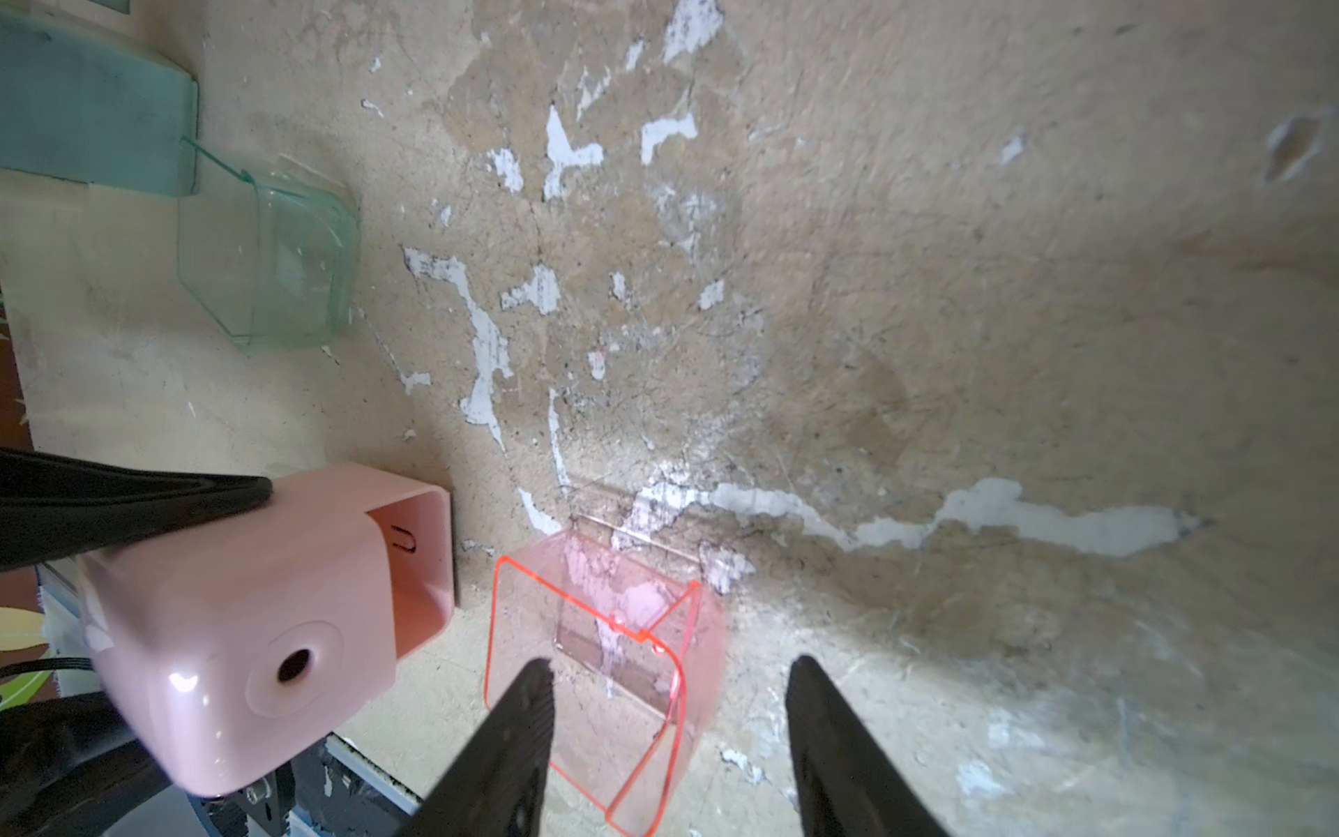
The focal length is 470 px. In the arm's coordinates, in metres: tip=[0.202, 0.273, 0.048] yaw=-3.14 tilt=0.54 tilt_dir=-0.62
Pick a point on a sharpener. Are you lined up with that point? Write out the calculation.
Sharpener: pixel (238, 616)
Where the gripper would land: (732, 591)
Gap right in the image ≈ -0.094 m
Gap up in the image ≈ 0.004 m
Image right, in the arm's axes = (cos(yaw), sin(yaw)) = (cos(-3.14), sin(-3.14)) = (-1.000, -0.002)
Image up, in the arm's axes = (-sin(yaw), cos(yaw)) = (0.002, -1.000)
Move = gap right × image right + gap up × image up = -0.094 × (-1.000, -0.002) + 0.004 × (0.002, -1.000) = (0.094, -0.004) m
Goal = tip + move = (0.202, 0.273) + (0.094, -0.004) = (0.296, 0.269) m
Distance to move = √(0.094² + (-0.004)²) = 0.094 m
Lined up (within 0.02 m)? 0.094 ≥ 0.02, so no
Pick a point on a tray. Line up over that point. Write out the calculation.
Tray: pixel (616, 616)
Where the gripper would land: (732, 591)
Gap right in the image ≈ -0.037 m
Gap up in the image ≈ -0.018 m
Image right, in the arm's axes = (cos(yaw), sin(yaw)) = (cos(-3.14), sin(-3.14)) = (-1.000, -0.002)
Image up, in the arm's axes = (-sin(yaw), cos(yaw)) = (0.002, -1.000)
Move = gap right × image right + gap up × image up = -0.037 × (-1.000, -0.002) + (-0.018) × (0.002, -1.000) = (0.037, 0.018) m
Goal = tip + move = (0.202, 0.273) + (0.037, 0.018) = (0.239, 0.291) m
Distance to move = √(0.037² + 0.018²) = 0.041 m
Already lined up (within 0.02 m)? 0.041 ≥ 0.02, so no
